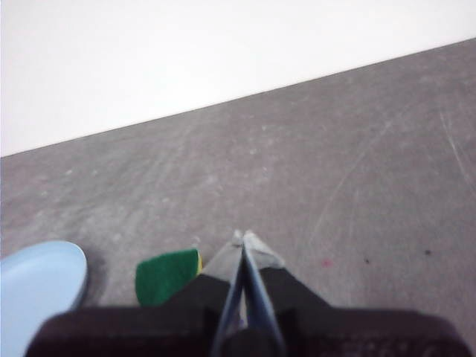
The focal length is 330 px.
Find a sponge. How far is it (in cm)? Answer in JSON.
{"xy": [161, 275], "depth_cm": 32.5}
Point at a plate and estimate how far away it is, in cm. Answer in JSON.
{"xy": [43, 277], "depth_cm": 42.5}
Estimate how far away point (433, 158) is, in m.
0.41
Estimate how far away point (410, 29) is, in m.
0.68
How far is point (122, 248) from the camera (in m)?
0.44
